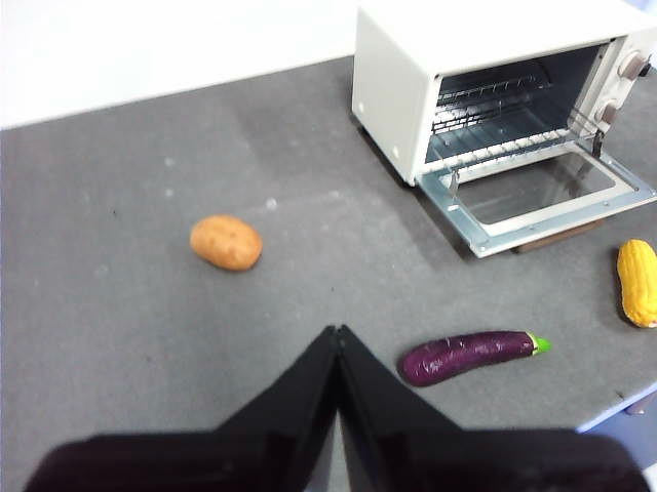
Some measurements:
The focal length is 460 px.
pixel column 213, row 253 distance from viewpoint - 552 mm
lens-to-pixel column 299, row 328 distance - 530 mm
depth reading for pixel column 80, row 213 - 636 mm
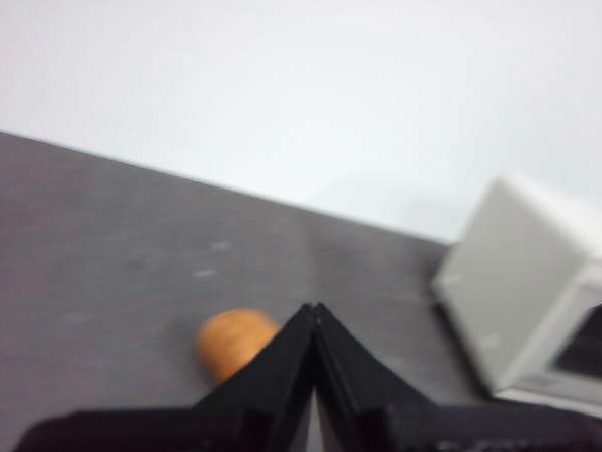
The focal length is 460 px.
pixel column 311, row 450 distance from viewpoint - 374 mm
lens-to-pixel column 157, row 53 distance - 667 mm
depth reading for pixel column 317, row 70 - 705 mm
